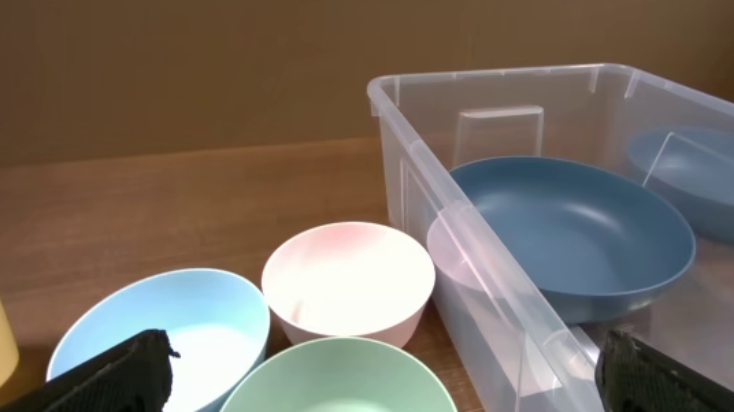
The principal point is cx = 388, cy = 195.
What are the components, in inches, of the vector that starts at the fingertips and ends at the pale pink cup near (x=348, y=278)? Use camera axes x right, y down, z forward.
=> (-1.2, 1.3, 10.4)
